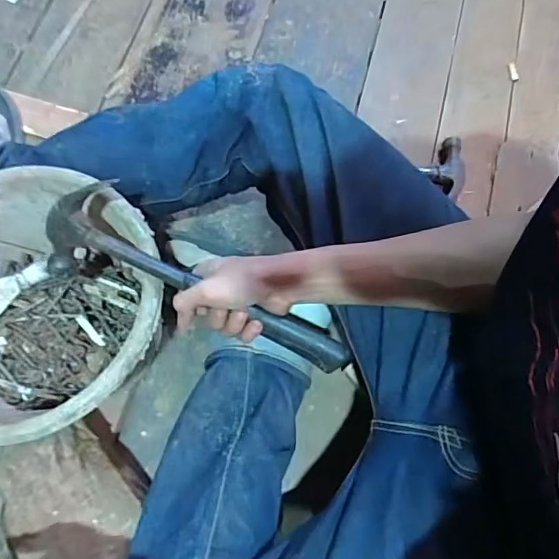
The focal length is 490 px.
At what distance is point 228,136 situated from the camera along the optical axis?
532mm

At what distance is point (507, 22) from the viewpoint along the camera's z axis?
826 millimetres

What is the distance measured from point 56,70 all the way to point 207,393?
599 millimetres

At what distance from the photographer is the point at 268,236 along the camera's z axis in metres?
0.73

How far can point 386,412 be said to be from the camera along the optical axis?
0.49m

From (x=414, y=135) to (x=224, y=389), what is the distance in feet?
1.68

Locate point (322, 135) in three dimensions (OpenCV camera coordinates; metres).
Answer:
(0.044, -0.149, 0.501)

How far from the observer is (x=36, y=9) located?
2.810 ft

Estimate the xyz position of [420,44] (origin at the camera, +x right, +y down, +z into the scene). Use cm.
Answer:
(25.4, -42.5, 86.4)

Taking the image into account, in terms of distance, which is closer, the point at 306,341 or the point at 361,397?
the point at 306,341

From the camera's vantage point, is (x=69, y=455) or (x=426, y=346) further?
(x=69, y=455)

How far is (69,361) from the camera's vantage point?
0.61 meters

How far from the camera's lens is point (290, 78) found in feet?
1.70

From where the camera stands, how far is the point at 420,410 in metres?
0.48

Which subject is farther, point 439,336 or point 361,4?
point 361,4

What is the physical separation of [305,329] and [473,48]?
633 mm

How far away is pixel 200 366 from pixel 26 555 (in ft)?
0.90

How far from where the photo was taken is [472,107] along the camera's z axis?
79.1cm

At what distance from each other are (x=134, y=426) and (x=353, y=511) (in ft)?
1.07

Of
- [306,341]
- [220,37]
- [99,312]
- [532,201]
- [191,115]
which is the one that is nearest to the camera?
[306,341]

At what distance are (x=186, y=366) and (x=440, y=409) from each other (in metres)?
0.35

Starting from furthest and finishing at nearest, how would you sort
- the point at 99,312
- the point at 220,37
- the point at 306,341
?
1. the point at 220,37
2. the point at 99,312
3. the point at 306,341

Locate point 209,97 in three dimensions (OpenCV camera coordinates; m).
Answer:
(-0.078, -0.202, 0.544)
